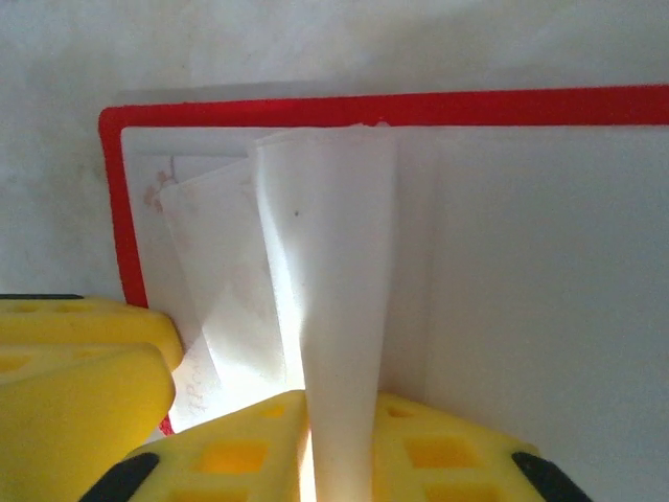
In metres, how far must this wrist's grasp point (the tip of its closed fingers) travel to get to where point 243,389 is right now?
0.03

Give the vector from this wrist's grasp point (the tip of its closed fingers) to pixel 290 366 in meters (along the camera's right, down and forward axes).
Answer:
(-0.012, -0.008, 0.007)

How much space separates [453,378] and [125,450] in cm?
6.9

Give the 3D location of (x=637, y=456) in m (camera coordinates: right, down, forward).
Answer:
(0.053, 0.036, 0.072)

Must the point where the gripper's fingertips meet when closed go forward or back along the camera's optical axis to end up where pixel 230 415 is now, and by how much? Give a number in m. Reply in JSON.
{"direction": "back", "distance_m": 0.017}

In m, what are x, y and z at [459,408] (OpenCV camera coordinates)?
(0.026, 0.032, 0.085)

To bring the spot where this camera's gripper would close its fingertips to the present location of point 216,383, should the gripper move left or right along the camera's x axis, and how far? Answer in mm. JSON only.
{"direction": "left", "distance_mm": 35}

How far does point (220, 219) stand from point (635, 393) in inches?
3.59

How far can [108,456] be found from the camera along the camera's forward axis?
0.264ft

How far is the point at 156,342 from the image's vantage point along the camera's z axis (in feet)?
0.37

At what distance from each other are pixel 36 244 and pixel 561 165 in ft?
0.56

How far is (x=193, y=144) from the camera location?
0.10 metres

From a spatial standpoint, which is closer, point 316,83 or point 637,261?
point 637,261

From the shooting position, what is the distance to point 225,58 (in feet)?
0.31

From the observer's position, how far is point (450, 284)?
7.9cm

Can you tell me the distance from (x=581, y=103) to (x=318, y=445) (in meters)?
0.08

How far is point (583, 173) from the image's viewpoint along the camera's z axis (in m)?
0.07

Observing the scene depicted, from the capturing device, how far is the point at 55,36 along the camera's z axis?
0.389ft

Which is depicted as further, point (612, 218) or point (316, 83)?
point (316, 83)

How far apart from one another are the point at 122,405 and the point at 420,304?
64mm

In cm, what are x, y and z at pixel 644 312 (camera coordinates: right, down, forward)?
(5.1, 0.9, 6.7)

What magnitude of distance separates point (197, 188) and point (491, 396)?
8.2cm

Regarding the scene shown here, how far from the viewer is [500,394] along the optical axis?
8.0cm

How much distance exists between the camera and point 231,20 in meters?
0.09
